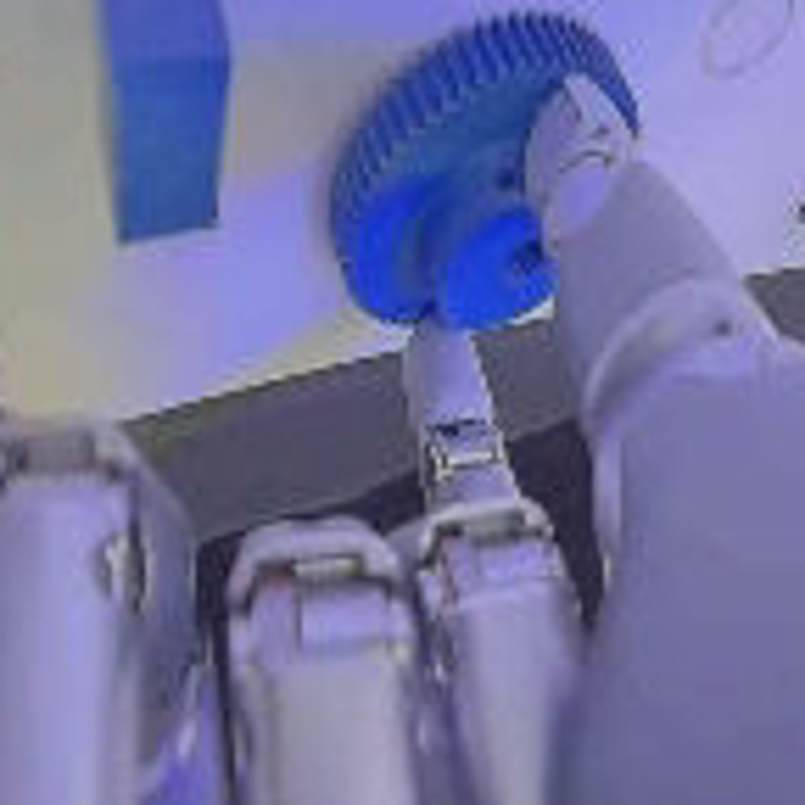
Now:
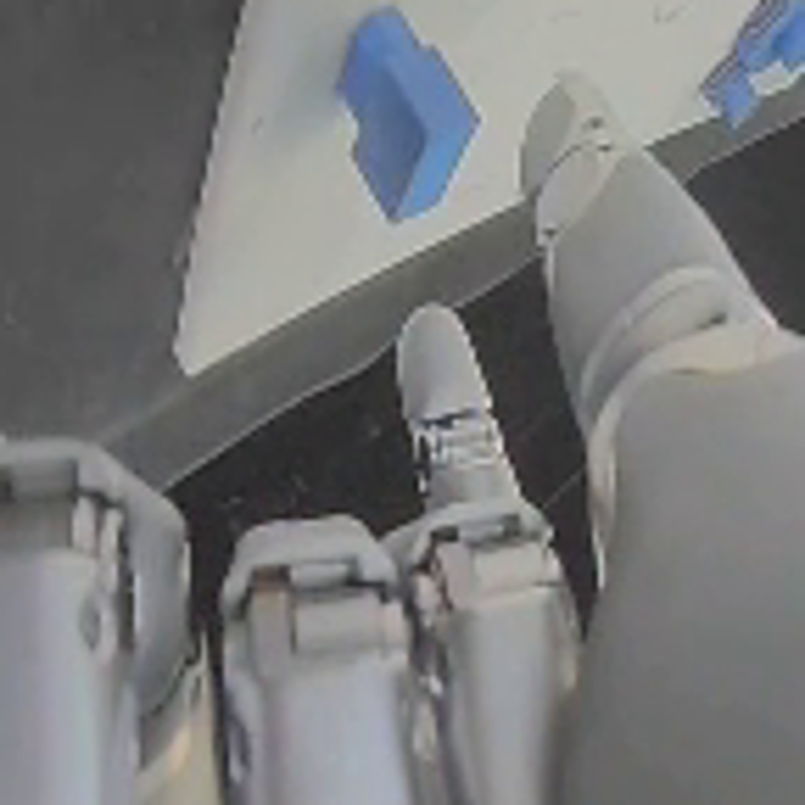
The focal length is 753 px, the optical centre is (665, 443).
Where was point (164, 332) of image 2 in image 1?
out of view
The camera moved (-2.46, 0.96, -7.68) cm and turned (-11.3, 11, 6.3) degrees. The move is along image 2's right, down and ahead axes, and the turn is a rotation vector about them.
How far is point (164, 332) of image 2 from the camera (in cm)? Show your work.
In image 1: out of view, so can't triangulate
Depth ≈ 15.3 cm
